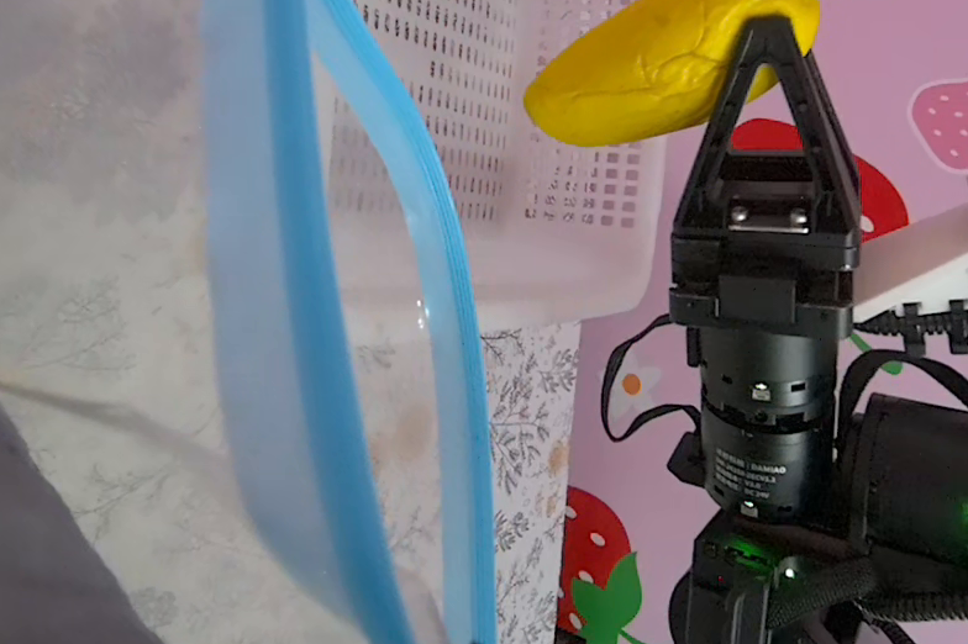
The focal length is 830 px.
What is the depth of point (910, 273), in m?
0.311
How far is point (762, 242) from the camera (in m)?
0.315
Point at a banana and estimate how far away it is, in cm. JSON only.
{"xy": [631, 70], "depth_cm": 33.2}
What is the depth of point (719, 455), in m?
0.366
